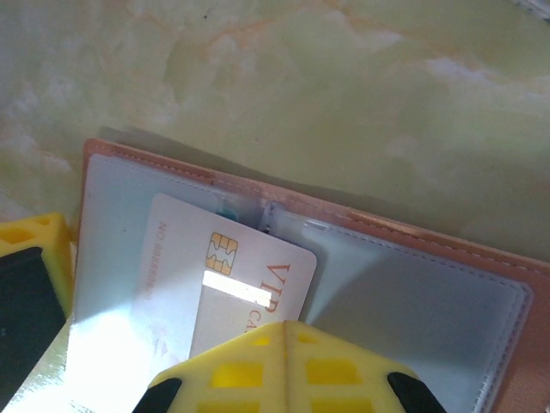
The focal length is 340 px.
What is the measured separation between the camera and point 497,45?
7.7 centimetres

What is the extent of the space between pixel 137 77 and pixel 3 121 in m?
0.086

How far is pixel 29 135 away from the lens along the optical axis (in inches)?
5.89

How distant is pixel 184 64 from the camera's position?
112 mm

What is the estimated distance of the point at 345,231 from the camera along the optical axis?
0.093 metres

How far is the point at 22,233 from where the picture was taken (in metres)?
0.117

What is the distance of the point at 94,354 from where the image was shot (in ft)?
0.458

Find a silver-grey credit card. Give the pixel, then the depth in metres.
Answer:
(185, 258), 0.113 metres

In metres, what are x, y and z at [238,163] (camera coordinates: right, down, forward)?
(-0.012, -0.014, 0.107)

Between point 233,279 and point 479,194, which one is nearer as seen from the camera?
point 479,194

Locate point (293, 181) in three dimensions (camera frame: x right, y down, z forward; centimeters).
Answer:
(0.5, -0.7, 10.0)

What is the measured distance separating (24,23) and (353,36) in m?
0.144

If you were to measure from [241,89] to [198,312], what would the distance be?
0.075m

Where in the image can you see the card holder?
(412,301)

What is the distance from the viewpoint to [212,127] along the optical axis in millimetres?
110

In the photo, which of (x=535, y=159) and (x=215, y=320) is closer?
(x=535, y=159)

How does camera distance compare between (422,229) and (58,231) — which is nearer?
(422,229)

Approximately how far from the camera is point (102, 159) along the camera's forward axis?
12.4cm

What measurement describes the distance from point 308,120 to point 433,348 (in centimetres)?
7.0
